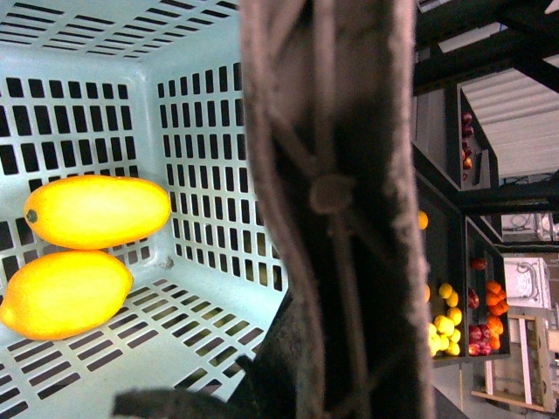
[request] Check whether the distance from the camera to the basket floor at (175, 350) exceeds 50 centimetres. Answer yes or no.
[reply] no
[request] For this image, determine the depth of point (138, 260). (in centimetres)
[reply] 34.5 centimetres
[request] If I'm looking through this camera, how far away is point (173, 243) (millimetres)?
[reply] 354 millimetres
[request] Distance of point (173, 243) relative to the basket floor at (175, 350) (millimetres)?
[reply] 125 millimetres
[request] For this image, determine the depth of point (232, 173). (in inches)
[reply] 11.2 inches
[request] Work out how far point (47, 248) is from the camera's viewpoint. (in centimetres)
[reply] 27.4 centimetres
